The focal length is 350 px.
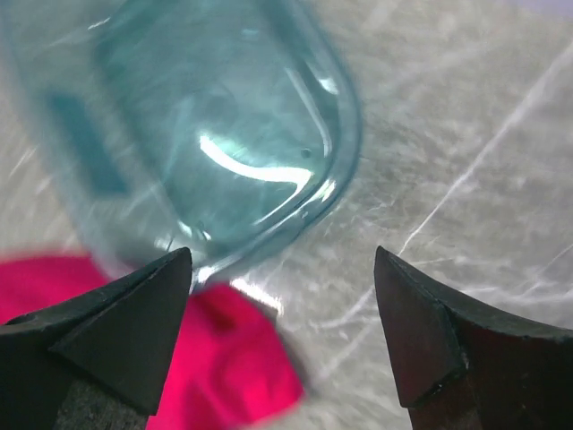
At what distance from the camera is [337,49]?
324 millimetres

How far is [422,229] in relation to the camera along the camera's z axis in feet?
0.99

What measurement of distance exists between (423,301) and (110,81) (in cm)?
42.1

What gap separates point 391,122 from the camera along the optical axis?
1.018 ft

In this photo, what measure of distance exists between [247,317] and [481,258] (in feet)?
0.69

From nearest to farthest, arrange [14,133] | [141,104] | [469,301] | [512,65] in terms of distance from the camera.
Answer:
[469,301], [512,65], [141,104], [14,133]

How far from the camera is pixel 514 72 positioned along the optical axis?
0.934 feet

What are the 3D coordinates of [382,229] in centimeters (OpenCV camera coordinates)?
(7.9, 1.5, 31.1)

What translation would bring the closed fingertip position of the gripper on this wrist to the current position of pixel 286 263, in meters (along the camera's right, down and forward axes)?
(-0.002, 0.029, 0.185)

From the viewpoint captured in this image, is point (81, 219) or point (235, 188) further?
point (81, 219)

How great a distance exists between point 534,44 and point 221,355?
35.9 centimetres

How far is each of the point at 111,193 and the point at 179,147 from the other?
0.10 m

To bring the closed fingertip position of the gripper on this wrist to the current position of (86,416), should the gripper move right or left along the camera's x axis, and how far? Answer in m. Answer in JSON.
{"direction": "left", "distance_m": 0.041}

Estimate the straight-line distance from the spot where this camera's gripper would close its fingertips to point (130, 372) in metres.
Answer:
0.07

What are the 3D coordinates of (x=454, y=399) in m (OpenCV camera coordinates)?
(0.034, 0.040, 0.074)

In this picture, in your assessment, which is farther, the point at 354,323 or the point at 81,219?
the point at 81,219

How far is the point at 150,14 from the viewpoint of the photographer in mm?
379

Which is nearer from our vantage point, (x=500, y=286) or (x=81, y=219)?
(x=500, y=286)

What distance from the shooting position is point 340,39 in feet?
1.06

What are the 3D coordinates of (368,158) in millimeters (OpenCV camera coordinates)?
(67, -49, 315)

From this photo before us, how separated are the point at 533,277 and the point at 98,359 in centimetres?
31.0

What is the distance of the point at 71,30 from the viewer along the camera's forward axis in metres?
0.41

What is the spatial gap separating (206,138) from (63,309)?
0.966 feet

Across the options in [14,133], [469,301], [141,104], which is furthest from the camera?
[14,133]

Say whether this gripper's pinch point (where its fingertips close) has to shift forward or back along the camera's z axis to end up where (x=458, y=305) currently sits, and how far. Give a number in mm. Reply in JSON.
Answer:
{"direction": "back", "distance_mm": 63}

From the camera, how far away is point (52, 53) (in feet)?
1.36

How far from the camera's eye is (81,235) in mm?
400
